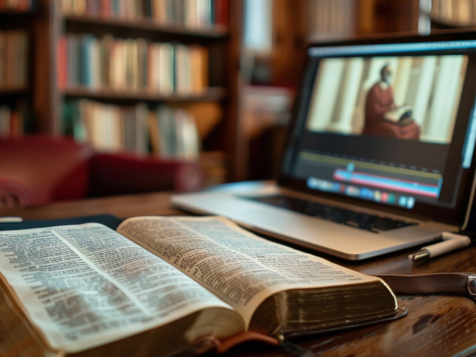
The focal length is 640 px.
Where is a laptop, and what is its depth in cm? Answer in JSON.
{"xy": [376, 145], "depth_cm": 75.7}
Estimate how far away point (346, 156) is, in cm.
78.9
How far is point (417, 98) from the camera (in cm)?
73.3
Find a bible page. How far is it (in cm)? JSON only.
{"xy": [235, 259], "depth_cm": 50.7}
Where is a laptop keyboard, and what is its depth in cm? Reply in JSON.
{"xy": [334, 213], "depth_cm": 72.4}
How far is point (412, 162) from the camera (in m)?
0.72
